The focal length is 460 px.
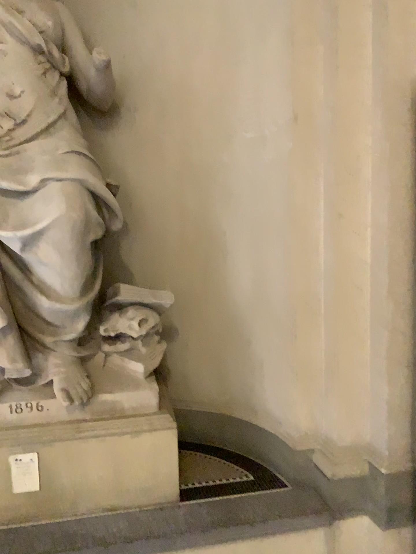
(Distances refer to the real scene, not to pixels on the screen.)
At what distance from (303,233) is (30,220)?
1.50 m

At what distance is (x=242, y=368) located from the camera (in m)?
3.18

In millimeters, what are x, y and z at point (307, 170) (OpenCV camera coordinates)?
(573, -606, 2680)

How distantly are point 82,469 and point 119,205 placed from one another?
5.94 ft

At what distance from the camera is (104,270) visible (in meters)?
3.03

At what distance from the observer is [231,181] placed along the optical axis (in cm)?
313

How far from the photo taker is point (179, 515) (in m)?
2.45

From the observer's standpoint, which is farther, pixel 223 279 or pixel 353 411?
pixel 223 279

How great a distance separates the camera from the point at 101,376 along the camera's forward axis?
8.71 feet

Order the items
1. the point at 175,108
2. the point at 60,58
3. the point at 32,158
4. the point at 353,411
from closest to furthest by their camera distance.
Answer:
the point at 32,158 → the point at 353,411 → the point at 60,58 → the point at 175,108

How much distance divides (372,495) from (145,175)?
2.53 m

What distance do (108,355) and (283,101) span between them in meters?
1.79

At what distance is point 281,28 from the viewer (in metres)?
2.65

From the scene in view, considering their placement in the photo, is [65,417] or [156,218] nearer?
[65,417]

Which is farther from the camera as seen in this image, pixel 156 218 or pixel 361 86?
pixel 156 218

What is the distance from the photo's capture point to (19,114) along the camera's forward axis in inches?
103

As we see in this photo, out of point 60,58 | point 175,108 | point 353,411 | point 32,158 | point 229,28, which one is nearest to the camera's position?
point 32,158

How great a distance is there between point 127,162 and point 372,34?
181 cm

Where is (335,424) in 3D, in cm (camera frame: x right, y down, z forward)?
(75, 88, 272)

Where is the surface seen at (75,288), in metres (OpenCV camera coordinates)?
(-0.69, 0.06, 2.40)

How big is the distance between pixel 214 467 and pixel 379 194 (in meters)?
1.96

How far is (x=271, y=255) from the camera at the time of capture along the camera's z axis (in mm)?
2885

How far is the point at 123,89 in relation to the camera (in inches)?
133
